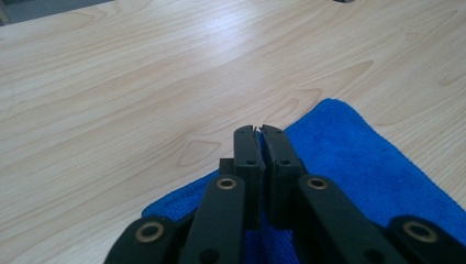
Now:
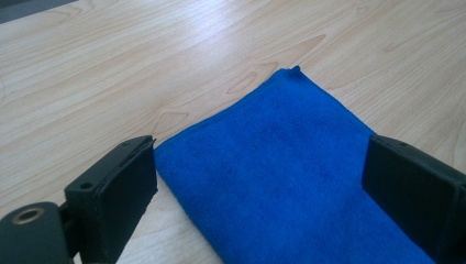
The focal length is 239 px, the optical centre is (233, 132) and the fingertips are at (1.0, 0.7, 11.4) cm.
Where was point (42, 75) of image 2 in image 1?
[57, 84]
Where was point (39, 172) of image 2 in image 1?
[41, 204]
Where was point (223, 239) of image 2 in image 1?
out of view
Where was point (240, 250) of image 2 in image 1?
out of view
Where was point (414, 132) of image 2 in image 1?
out of view
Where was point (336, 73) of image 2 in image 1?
[388, 106]
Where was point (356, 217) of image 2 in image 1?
out of view
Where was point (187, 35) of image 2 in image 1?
[220, 50]
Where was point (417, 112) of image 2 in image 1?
out of view
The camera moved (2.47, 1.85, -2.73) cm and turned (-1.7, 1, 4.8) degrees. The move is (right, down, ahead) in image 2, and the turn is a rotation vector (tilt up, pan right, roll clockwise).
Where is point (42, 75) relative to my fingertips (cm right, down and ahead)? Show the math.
Match in image 1: (57, 84)
Lens distortion: small
Corrected for the turn = (57, 84) rotated by (1.7, -1, -4.8) degrees = (46, 91)
Parallax in y = 91 - 75 = 16 px
Pixels from centre = 91 - 132 = -41 px
Depth = (focal length · move down - pixels from centre · move ahead) / parallax = (239 · 1.85 - (-41) · (-2.73)) / 16 = (442.15 - 111.93) / 16 = 330.22 / 16 = 20.6 cm
Right of the camera = (x - centre x) · depth / focal length = (42 - 233) · 20.6 / 239 = -16.5 cm
Down from the camera = (y - centre y) · depth / focal length = (75 - 132) · 20.6 / 239 = -4.9 cm
From the fingertips = (right, down, depth) - fingertips = (-16.5, -4.9, 20.6) - (1.0, 0.7, 11.4) = (-17.5, -5.6, 9.2) cm
Between the fingers? no
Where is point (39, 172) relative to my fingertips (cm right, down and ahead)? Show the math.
Match in image 1: (41, 204)
Lens distortion: small
Corrected for the turn = (41, 204) rotated by (1.7, -1, -4.8) degrees = (42, 213)
Parallax in y = 213 - 172 = 41 px
Pixels from centre = 213 - 132 = 81 px
Depth = (focal length · move down - pixels from centre · move ahead) / parallax = (239 · 1.85 - 81 · (-2.73)) / 41 = (442.15 - (-221.13)) / 41 = 663.28 / 41 = 16.2 cm
Right of the camera ≈ -13.3 cm
Down from the camera ≈ 2.7 cm
From the fingertips = (right, down, depth) - fingertips = (-13.3, 2.7, 16.2) - (1.0, 0.7, 11.4) = (-14.3, 2.0, 4.8) cm
Between the fingers? no
